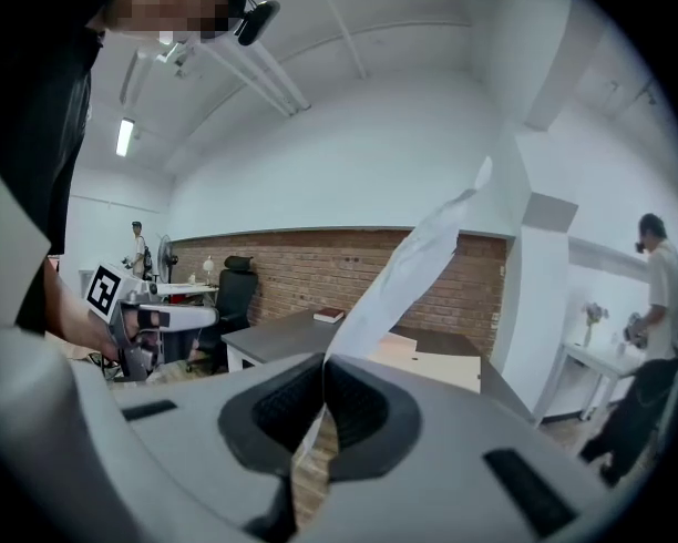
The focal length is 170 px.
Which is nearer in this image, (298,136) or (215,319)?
(215,319)

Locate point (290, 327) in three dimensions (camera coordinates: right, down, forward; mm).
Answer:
(-277, 324, 916)

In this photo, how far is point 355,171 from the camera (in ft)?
3.763

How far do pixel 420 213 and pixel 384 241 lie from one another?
31.6 cm

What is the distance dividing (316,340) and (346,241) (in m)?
0.795

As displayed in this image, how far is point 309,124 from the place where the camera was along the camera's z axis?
1.316 meters

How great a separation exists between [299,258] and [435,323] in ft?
3.906

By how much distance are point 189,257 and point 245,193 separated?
1860 millimetres

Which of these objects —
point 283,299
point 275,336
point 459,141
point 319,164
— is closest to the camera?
point 275,336

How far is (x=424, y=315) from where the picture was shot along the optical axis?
1070mm

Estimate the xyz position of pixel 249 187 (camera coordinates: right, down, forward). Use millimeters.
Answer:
(-947, -905, 1555)

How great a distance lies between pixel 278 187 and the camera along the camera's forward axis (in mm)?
1402

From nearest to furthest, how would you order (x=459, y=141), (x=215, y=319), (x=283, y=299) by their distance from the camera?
1. (x=215, y=319)
2. (x=459, y=141)
3. (x=283, y=299)

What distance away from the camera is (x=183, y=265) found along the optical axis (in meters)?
2.443

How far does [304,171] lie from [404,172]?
827 millimetres

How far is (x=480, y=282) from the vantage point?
0.945 m

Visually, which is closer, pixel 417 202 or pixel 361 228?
pixel 417 202

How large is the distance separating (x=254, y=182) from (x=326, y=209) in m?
0.982

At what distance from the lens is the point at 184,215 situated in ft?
7.334

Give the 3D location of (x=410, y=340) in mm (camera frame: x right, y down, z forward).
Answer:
(349, 335, 748)

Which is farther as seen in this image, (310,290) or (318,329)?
(310,290)

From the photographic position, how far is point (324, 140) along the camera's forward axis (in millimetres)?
1251

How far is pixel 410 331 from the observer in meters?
1.016
